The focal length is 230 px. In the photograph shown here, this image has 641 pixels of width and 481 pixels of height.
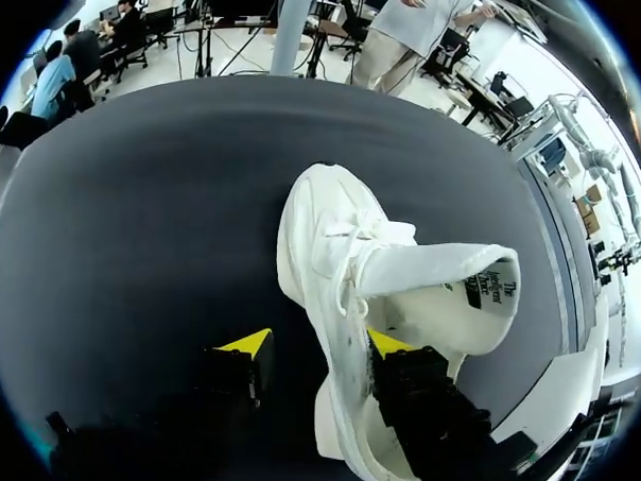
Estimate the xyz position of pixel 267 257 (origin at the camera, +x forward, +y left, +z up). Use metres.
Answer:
(0.203, 0.049, -0.016)

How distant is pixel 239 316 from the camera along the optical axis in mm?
176

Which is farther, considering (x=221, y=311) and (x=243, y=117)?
(x=243, y=117)

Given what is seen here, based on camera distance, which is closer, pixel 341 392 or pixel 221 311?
pixel 341 392

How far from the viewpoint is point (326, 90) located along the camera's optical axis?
346 millimetres

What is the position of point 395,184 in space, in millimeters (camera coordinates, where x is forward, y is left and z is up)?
(284, -101, 76)

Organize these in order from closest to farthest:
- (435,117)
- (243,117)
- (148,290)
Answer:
(148,290)
(243,117)
(435,117)

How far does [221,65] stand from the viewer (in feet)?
5.310

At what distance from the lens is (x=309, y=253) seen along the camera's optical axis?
13.5cm

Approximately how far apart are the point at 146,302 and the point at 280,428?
0.547ft

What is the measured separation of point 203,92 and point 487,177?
600 millimetres

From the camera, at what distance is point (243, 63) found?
1.726m

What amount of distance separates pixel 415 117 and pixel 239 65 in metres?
2.281

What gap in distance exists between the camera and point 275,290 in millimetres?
193

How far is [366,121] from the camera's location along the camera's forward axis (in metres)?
0.331

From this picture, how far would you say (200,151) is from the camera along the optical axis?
23.0 cm

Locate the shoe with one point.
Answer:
[332, 242]

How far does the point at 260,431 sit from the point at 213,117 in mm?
376
